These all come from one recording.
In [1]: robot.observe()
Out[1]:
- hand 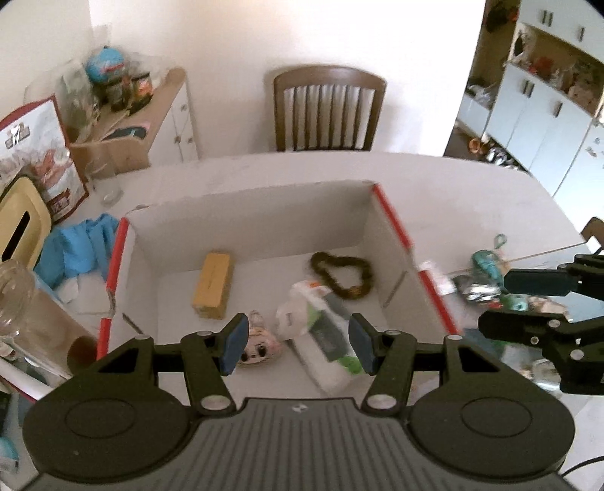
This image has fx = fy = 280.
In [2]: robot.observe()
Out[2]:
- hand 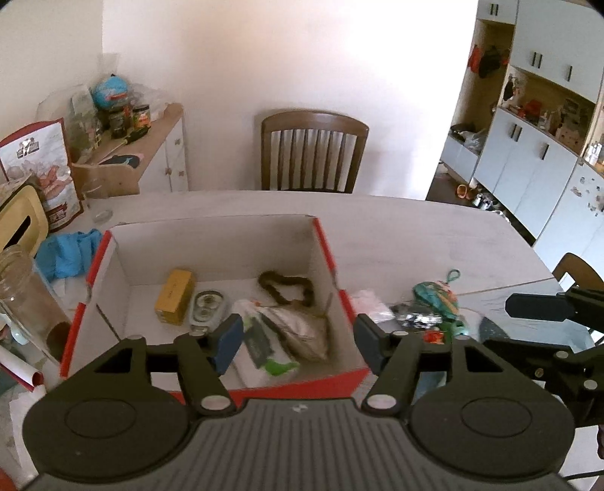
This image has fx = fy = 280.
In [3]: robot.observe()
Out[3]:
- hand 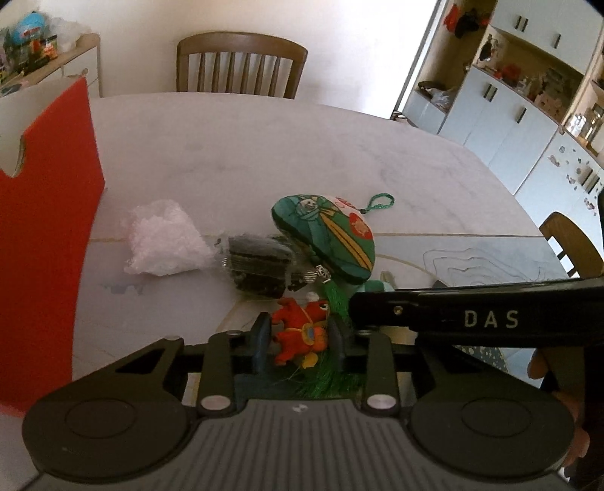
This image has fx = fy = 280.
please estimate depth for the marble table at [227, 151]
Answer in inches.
Approx. 10.9 inches.
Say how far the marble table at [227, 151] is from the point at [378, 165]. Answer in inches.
Approx. 7.2 inches.
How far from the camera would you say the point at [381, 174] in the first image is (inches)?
Approx. 19.3 inches.
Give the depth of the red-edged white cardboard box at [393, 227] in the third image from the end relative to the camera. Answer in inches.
Approx. 10.5 inches.
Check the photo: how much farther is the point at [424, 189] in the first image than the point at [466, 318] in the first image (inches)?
Approx. 6.4 inches.
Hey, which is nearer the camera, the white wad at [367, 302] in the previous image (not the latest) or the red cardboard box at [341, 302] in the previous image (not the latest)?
The red cardboard box.
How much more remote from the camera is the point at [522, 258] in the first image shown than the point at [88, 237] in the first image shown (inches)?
Approx. 2.6 inches.
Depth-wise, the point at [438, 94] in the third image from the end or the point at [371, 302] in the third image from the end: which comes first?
The point at [371, 302] in the third image from the end.
